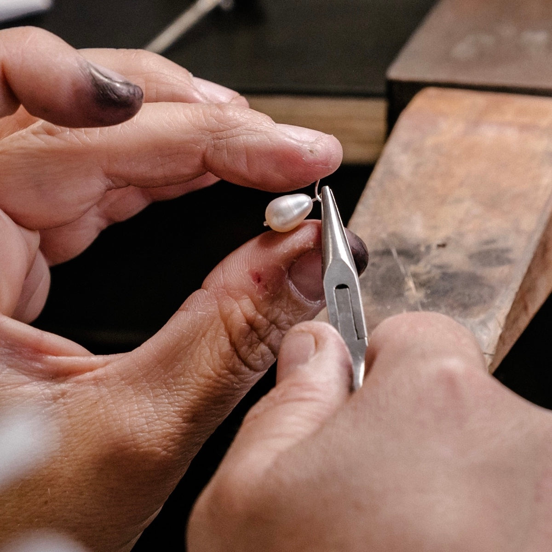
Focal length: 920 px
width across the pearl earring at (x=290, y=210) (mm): 8
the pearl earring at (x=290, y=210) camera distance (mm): 219
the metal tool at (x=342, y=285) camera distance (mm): 205
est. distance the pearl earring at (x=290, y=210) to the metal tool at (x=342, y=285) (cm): 2.5
